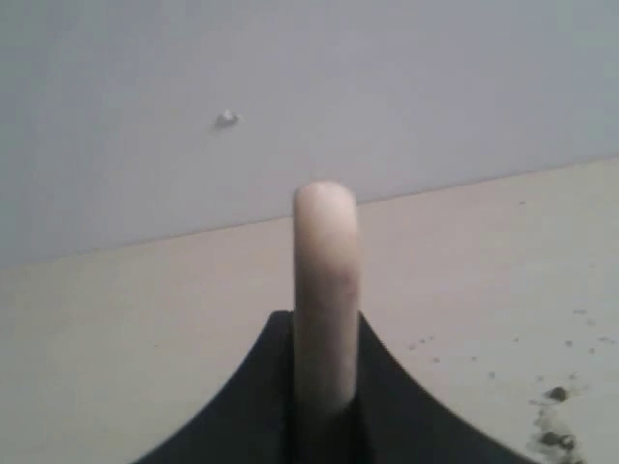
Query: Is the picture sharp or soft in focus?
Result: Soft and slightly blurry
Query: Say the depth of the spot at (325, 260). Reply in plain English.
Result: Depth: 76 millimetres.
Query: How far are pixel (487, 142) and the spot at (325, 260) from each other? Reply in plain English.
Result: I get 472 millimetres.
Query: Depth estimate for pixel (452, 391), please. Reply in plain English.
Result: 280 millimetres.
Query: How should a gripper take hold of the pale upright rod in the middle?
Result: Close gently around its sides, keeping the grip centred so it doesn't slip or tilt.
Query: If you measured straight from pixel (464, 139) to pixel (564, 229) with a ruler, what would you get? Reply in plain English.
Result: 145 millimetres
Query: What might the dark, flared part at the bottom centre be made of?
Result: Possibly black rubber or plastic
